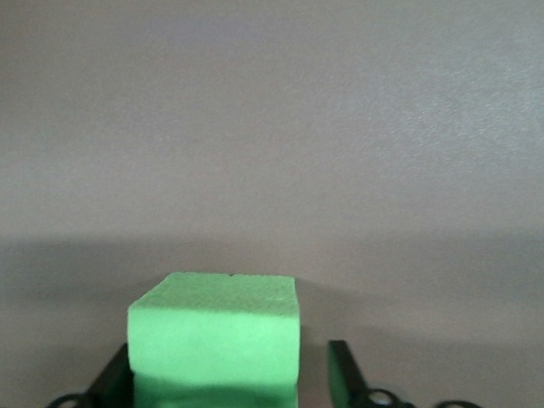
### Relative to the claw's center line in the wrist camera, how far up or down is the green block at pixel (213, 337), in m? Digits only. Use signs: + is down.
-0.024

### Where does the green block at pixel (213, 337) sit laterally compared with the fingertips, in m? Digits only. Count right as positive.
-0.005

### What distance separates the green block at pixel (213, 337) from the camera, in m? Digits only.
0.124

